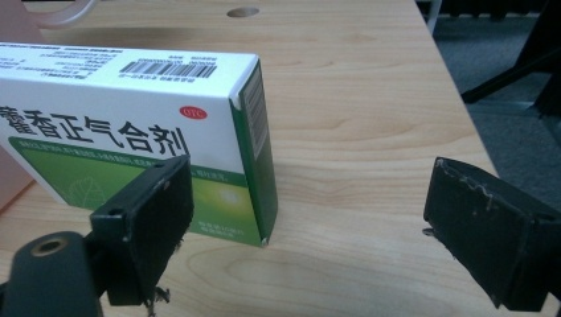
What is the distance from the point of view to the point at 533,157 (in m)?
1.015

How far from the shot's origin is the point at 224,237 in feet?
0.501

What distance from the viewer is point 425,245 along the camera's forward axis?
0.478 feet

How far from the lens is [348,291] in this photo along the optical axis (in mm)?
133

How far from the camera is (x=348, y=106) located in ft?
0.776

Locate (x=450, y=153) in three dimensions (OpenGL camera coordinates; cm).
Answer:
(11.4, 0.4, -19.1)

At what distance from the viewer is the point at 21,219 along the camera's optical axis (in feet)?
0.578

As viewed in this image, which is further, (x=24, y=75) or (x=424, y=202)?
(x=424, y=202)

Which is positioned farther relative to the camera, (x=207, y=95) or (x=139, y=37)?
(x=139, y=37)

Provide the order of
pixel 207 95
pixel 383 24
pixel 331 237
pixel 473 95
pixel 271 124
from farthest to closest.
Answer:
pixel 473 95, pixel 383 24, pixel 271 124, pixel 331 237, pixel 207 95

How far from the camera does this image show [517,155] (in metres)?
1.031

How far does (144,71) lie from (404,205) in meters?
0.147

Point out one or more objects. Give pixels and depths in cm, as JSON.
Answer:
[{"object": "medicine box", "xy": [131, 132], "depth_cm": 11.4}]

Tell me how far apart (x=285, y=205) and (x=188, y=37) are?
30.3 centimetres

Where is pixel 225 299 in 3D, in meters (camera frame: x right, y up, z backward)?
(-0.025, -0.066, -0.134)

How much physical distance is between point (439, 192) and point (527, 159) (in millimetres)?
1245

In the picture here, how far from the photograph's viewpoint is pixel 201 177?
4.81 inches

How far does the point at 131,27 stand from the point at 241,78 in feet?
1.427
